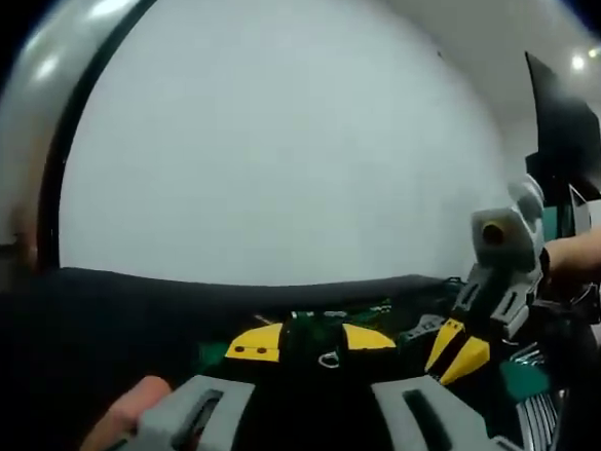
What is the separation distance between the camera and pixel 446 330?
0.491 ft

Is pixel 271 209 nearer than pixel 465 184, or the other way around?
pixel 271 209

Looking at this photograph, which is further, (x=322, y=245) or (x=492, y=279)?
(x=322, y=245)

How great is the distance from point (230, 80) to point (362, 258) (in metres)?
0.65

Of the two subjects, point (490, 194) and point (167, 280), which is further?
point (490, 194)

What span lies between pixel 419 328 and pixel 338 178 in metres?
0.47

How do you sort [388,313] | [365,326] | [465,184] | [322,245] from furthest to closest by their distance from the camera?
1. [465,184]
2. [322,245]
3. [388,313]
4. [365,326]

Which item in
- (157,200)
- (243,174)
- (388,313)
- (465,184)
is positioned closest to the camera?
(388,313)

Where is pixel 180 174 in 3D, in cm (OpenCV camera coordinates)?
(-27.9, -11.9, 44.0)

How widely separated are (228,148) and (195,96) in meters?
0.18

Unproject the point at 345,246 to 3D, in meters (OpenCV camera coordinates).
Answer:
(0.133, 0.060, 0.630)

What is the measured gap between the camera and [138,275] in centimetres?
39.9

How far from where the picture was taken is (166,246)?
0.43 m

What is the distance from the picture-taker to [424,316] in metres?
0.25

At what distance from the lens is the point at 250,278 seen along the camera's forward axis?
0.52m

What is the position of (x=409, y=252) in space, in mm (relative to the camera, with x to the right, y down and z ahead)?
(413, 101, 751)

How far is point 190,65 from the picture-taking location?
41.5 cm

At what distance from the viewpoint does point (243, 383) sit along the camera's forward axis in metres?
0.06

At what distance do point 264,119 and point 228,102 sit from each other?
0.11m

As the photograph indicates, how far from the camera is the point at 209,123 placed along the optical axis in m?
0.46

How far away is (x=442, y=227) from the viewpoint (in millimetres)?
843

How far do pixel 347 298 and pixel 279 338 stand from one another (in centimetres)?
30.4

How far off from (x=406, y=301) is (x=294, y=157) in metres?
0.43
